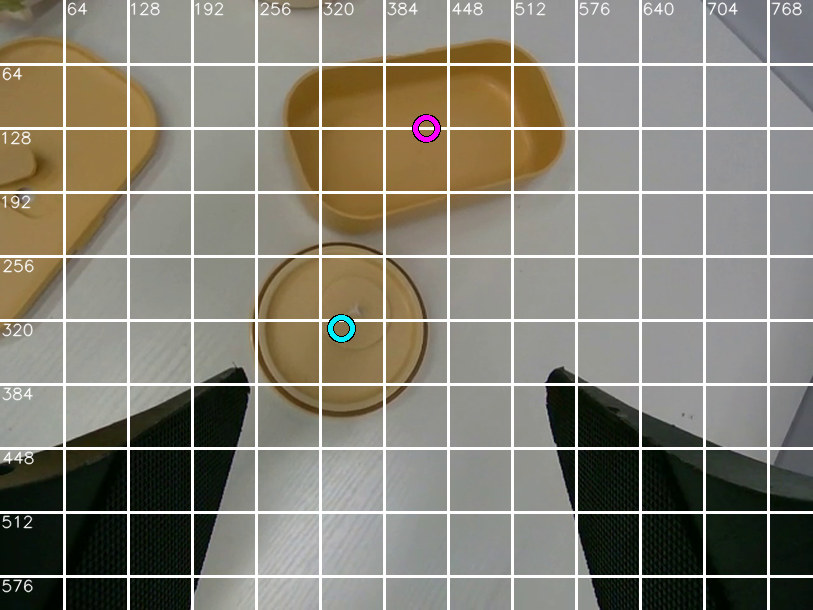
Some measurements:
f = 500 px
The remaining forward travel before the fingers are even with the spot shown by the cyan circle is 11 cm.
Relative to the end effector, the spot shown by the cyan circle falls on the left.
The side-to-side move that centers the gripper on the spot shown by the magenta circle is 2 cm right.
